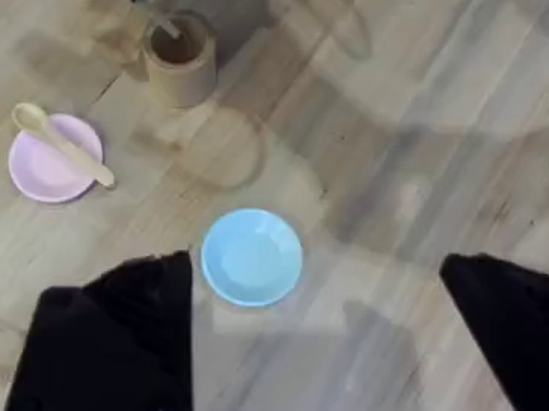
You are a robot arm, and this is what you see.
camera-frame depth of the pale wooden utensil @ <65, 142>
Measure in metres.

0.459 metres, roughly.

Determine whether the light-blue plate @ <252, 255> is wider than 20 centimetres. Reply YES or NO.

NO.

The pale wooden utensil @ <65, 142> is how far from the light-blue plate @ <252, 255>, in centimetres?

Just about 18.2 centimetres.

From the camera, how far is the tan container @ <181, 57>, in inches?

About 18.6 inches.

